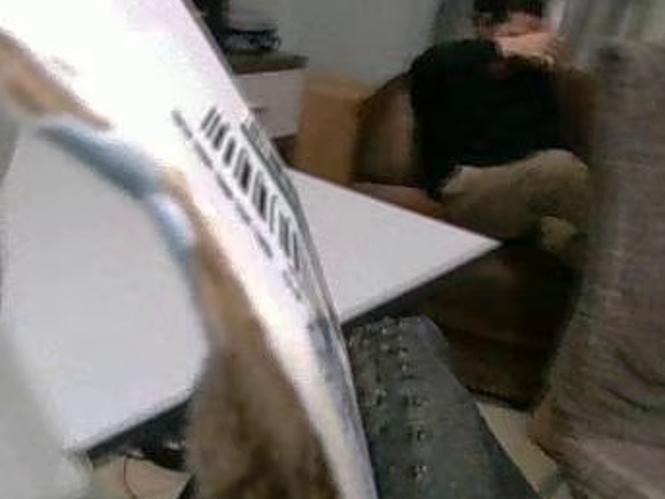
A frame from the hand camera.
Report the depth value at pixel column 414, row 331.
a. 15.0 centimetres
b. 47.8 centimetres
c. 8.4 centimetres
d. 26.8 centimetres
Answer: c
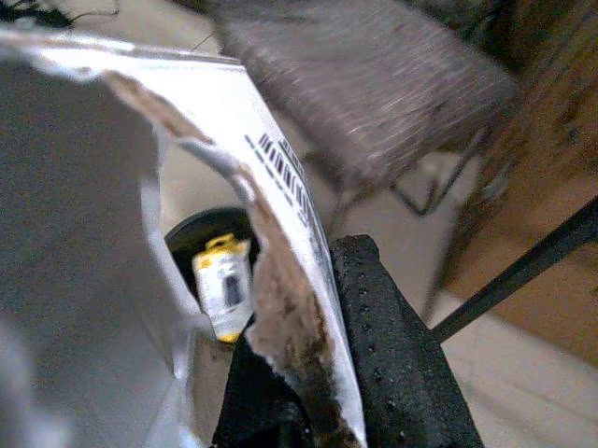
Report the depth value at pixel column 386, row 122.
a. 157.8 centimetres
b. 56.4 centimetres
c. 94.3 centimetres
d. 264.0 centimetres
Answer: b
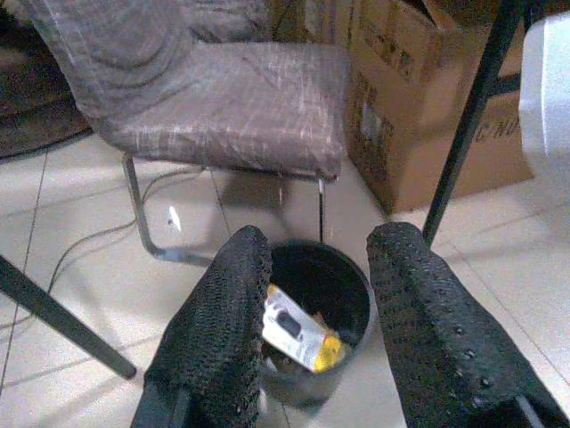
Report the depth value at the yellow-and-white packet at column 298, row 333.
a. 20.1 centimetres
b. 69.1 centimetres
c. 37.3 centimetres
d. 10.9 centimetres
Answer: b
